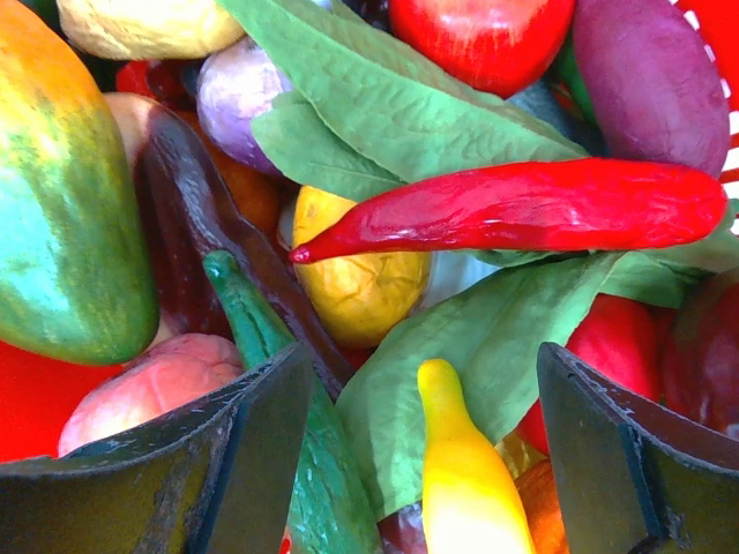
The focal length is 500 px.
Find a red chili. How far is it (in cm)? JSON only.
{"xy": [589, 202], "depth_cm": 16.2}
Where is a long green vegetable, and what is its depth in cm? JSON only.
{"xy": [330, 514], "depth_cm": 16.8}
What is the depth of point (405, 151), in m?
0.172
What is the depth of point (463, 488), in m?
0.156
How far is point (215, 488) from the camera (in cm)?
7.9
